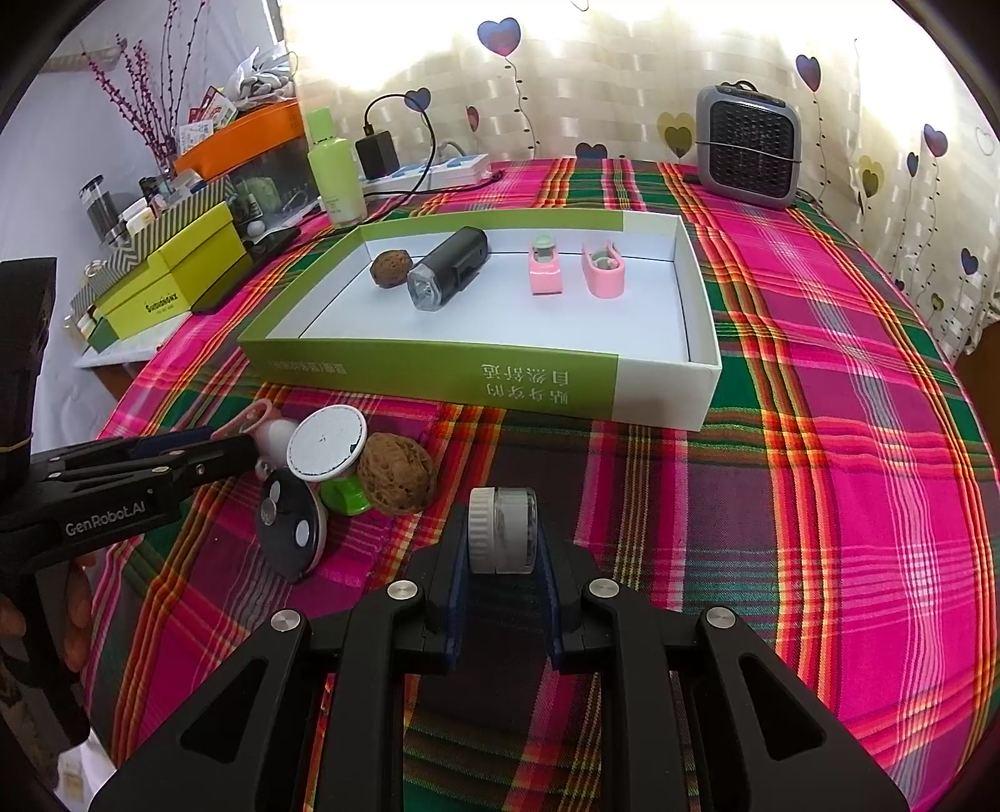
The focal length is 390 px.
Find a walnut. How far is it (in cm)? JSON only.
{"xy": [397, 475], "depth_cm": 12.2}
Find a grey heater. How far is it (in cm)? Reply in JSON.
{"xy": [727, 128], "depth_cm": 25.1}
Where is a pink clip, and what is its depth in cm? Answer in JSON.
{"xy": [602, 266], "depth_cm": 21.0}
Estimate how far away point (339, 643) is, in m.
0.065
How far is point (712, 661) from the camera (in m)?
0.053
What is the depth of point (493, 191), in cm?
36.9
